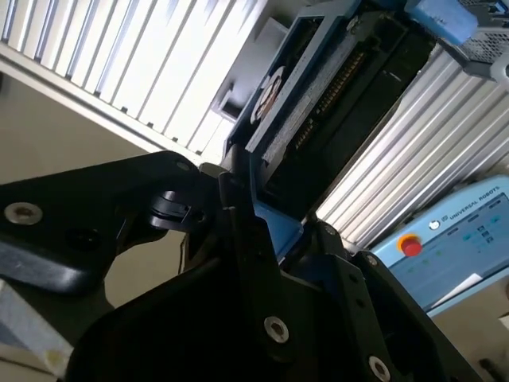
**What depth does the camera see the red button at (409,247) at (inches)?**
19.4 inches

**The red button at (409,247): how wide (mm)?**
30 millimeters

